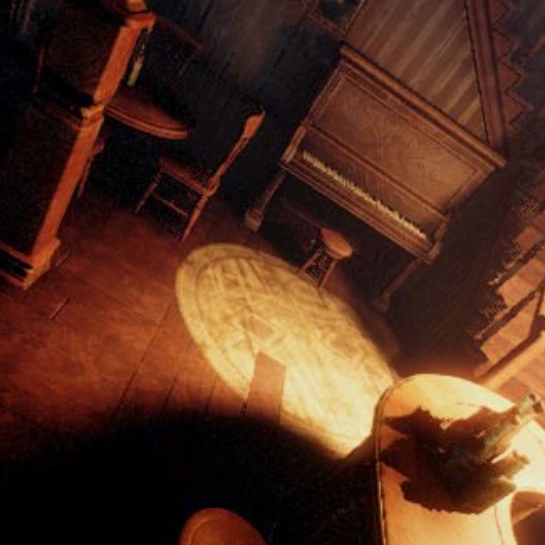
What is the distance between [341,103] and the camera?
5682mm

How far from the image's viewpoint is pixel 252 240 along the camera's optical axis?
5.58 metres

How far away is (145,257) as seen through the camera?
4.19 metres

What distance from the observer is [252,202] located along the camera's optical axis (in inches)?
241

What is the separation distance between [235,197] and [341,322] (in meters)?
1.99

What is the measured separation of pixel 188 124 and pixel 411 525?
3.60 meters

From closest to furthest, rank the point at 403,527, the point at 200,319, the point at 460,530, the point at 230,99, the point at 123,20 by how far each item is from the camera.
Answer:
the point at 403,527 → the point at 460,530 → the point at 123,20 → the point at 200,319 → the point at 230,99

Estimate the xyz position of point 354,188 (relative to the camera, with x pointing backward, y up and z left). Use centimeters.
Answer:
(-570, 82, -81)

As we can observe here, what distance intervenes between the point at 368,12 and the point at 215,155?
2.15 m

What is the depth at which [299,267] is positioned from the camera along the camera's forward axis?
5732 mm

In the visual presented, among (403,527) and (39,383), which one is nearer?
(403,527)

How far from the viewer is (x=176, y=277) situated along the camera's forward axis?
4196 millimetres

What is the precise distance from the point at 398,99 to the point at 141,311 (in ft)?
11.4

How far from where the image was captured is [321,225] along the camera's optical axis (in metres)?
6.25

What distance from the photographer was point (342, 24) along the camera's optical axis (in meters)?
5.89

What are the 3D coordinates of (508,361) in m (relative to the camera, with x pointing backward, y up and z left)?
(-4.47, -0.75, -1.89)

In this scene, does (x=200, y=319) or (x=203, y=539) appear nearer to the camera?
(x=203, y=539)

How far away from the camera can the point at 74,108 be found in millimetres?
2705

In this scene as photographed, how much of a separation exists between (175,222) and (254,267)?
841 millimetres

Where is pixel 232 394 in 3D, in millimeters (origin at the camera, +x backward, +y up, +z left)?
(-3506, -830, 279)

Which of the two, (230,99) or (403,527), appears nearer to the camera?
(403,527)

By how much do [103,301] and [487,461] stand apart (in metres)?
2.45

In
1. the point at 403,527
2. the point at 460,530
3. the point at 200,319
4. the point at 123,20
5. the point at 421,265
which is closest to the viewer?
the point at 403,527
